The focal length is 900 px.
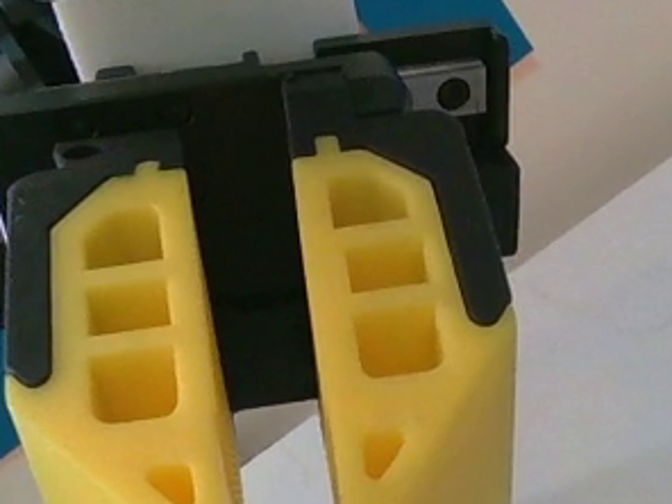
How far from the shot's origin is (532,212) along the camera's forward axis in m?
0.855

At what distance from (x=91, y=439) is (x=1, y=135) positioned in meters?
0.063

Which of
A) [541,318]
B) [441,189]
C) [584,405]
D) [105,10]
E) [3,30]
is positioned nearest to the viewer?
[441,189]

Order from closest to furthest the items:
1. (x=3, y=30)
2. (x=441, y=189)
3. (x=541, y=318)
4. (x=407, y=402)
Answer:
(x=407, y=402) → (x=441, y=189) → (x=3, y=30) → (x=541, y=318)

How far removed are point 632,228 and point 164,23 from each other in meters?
0.640

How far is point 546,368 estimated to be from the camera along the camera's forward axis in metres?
0.668

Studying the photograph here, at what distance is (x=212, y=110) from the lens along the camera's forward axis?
0.145 meters

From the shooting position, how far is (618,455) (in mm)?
560

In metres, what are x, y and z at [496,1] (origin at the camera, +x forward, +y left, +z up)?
(0.776, -0.136, 0.214)

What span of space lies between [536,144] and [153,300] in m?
0.748

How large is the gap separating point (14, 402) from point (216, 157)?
5.8 centimetres

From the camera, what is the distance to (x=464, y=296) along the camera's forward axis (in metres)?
0.115

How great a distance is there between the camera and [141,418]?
11.3cm

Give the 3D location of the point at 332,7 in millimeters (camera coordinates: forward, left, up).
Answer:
(160, 1, 43)

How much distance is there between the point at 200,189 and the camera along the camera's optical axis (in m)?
0.151

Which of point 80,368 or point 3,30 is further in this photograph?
point 3,30

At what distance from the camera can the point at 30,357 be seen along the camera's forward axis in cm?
10.9

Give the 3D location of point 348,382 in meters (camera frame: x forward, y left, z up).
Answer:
(0.106, -0.001, -0.016)

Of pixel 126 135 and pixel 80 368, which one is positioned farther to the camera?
pixel 126 135

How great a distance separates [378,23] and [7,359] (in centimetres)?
69.7

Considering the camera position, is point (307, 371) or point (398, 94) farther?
point (307, 371)

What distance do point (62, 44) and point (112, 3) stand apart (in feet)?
0.300

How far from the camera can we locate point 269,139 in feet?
0.487
